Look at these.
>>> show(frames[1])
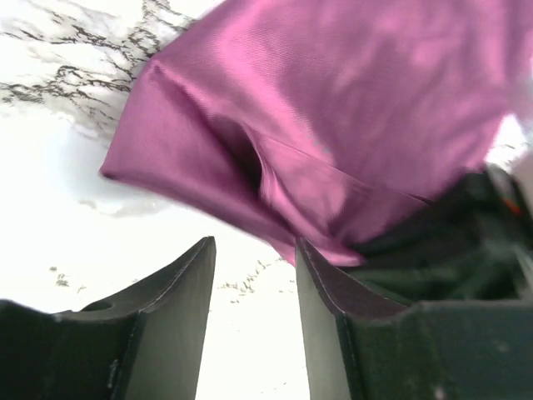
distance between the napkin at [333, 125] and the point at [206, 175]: 8 centimetres
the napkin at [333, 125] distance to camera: 20 centimetres
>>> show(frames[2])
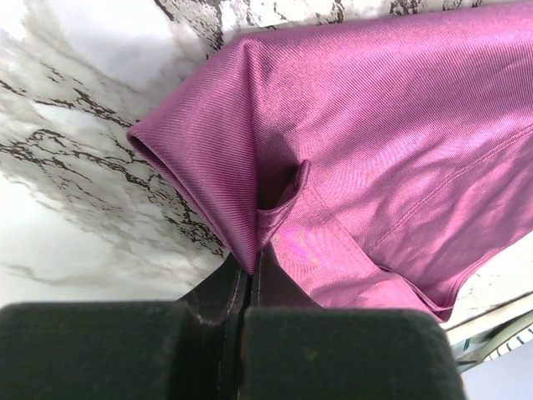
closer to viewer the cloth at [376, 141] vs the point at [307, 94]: the point at [307, 94]
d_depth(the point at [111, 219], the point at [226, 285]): 3 centimetres
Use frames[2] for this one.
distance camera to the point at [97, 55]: 8 centimetres
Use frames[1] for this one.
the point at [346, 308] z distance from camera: 7 centimetres
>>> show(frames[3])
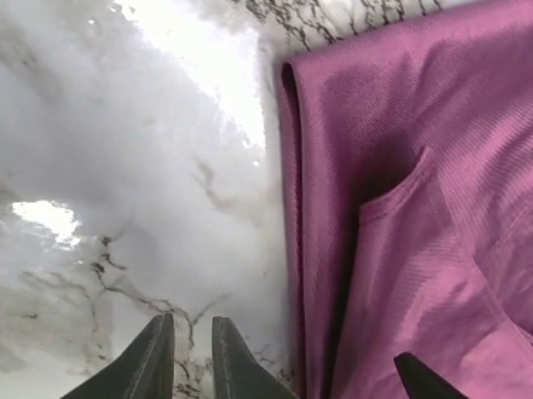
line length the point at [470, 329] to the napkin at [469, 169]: 11 centimetres
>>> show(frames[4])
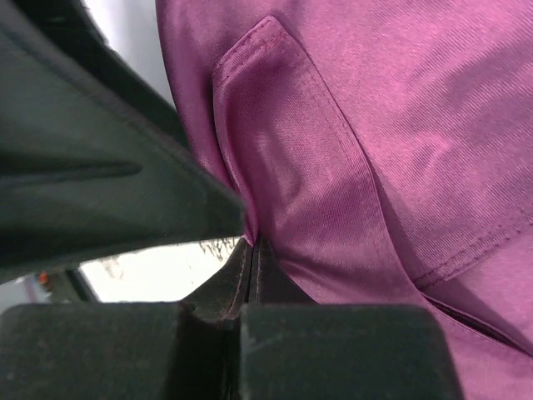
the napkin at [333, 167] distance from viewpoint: 12 centimetres
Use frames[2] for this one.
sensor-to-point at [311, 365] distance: 3 centimetres
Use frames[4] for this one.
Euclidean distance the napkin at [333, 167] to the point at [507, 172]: 5 centimetres
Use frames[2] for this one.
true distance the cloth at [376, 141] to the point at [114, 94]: 10 centimetres
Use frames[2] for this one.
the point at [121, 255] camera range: 13 centimetres
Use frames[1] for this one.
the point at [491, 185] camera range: 17 centimetres
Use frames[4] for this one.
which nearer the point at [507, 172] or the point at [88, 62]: the point at [507, 172]
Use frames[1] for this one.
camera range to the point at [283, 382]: 32 centimetres
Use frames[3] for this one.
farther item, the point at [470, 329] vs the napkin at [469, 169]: the point at [470, 329]
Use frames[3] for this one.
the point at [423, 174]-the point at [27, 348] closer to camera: the point at [27, 348]
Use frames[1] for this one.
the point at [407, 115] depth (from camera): 22 centimetres
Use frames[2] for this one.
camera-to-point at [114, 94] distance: 9 centimetres
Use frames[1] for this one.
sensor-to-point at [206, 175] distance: 17 centimetres
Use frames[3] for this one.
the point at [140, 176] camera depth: 17 centimetres
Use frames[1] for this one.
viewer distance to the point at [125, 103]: 14 centimetres
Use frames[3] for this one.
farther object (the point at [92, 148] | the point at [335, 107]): the point at [335, 107]
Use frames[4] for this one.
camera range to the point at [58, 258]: 9 centimetres
